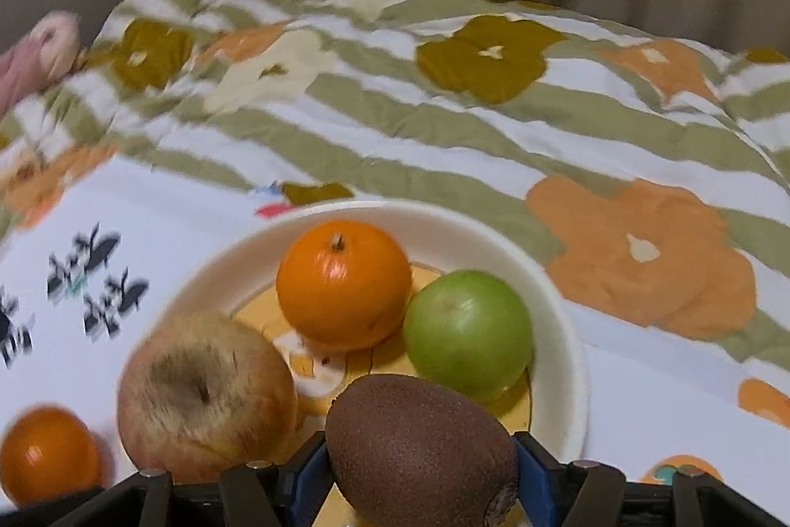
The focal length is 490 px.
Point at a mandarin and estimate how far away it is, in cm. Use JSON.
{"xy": [343, 279], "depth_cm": 19.9}
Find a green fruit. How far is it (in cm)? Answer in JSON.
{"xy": [467, 327], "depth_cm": 18.3}
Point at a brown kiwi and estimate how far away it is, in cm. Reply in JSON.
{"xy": [423, 462], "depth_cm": 11.5}
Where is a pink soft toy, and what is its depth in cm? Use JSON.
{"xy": [50, 49], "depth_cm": 70.2}
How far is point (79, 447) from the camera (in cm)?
18.2
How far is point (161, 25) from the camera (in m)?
0.916
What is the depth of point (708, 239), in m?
0.478
